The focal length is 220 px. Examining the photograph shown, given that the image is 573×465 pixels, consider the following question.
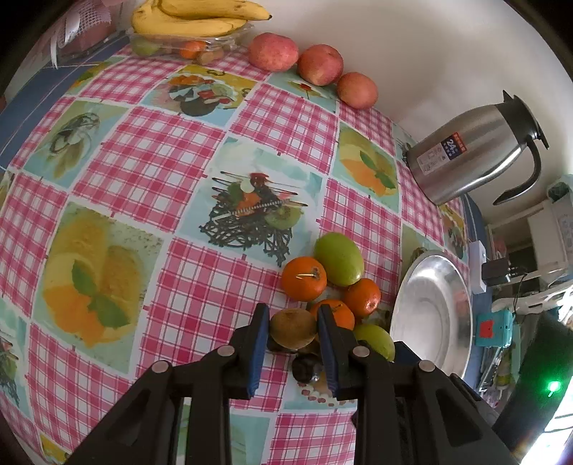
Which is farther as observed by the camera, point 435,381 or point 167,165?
point 167,165

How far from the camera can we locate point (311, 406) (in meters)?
0.169

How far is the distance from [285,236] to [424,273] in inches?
8.23

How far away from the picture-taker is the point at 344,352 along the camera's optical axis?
7.9 centimetres

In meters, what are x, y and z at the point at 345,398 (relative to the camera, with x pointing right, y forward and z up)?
(0.020, 0.065, -0.053)

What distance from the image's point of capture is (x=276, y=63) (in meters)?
0.239

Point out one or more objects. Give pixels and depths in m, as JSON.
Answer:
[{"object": "bench", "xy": [150, 172], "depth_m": 0.162}, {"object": "kiwi", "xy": [293, 327], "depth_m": 0.107}]

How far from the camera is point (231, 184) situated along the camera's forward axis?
0.632ft

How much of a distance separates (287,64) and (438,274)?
1.295ft

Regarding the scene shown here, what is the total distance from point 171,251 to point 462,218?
55.6 centimetres

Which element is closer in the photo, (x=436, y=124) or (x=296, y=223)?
(x=296, y=223)

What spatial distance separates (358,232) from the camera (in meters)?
0.240

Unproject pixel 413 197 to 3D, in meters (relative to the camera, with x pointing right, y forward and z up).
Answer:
(0.199, 0.309, 0.087)

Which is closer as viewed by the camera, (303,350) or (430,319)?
(303,350)

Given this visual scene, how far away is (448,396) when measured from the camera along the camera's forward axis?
47 mm

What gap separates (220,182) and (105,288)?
13.9 centimetres

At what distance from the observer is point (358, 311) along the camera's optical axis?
0.619 feet

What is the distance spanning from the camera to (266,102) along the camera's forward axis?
0.771ft
